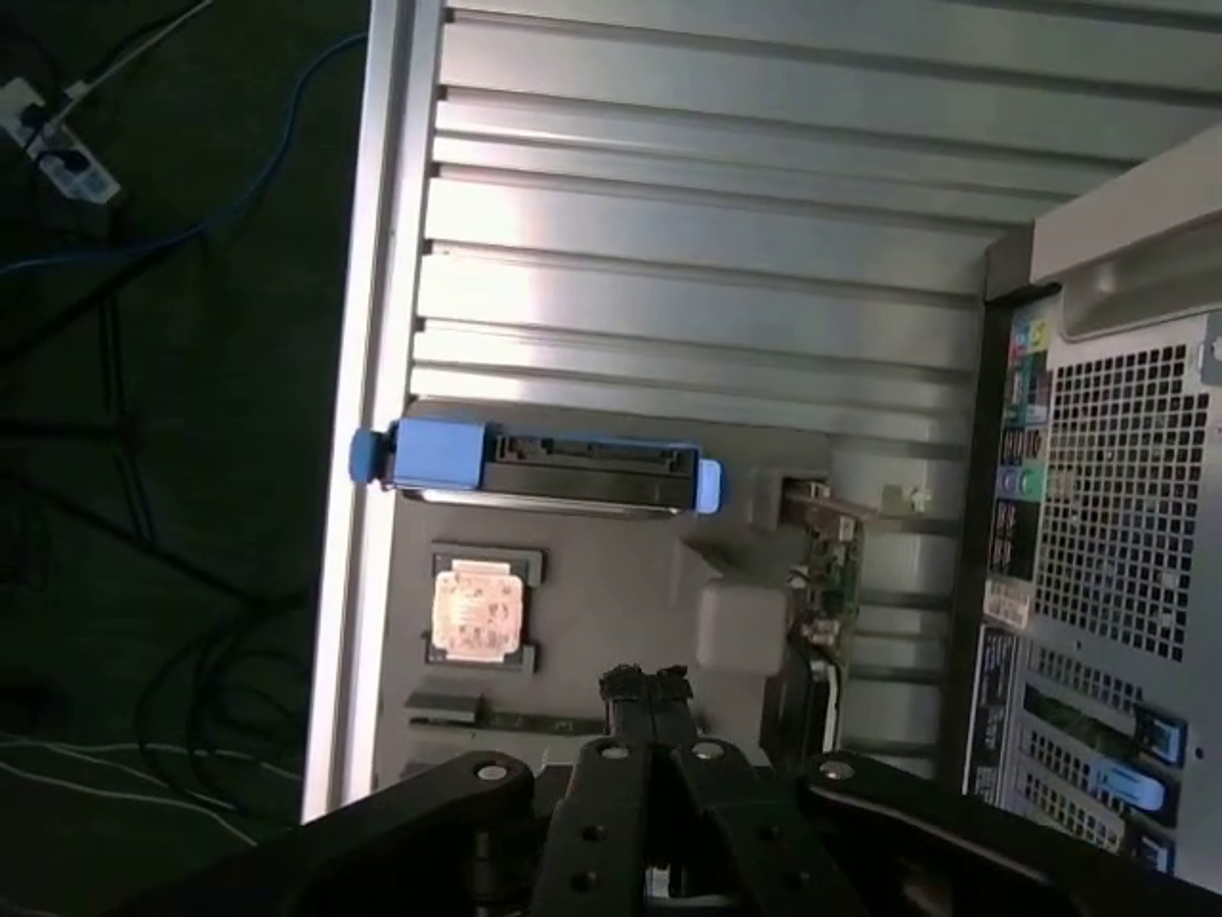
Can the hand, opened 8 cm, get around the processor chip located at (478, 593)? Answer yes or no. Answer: Yes.
